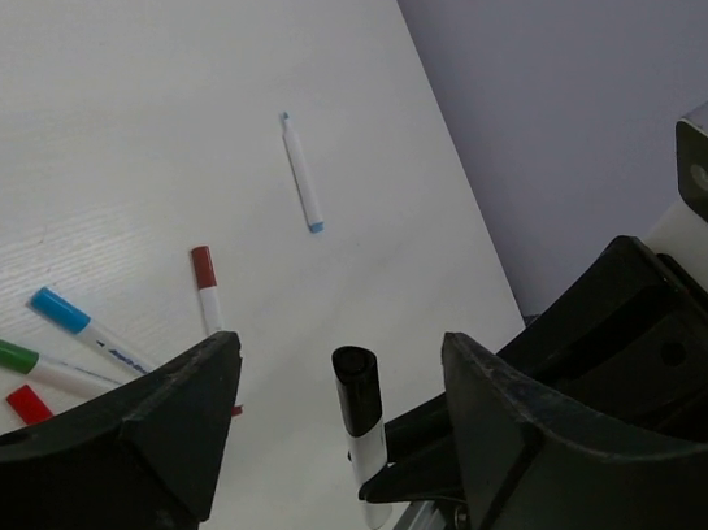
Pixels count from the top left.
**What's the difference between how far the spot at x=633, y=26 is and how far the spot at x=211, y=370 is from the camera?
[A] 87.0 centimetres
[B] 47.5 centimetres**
[B] 47.5 centimetres

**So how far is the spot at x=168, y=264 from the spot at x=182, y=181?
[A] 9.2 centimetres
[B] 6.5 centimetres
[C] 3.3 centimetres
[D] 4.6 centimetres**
[B] 6.5 centimetres

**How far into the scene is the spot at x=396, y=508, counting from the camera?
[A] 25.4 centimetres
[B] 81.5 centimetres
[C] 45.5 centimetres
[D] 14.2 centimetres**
[C] 45.5 centimetres

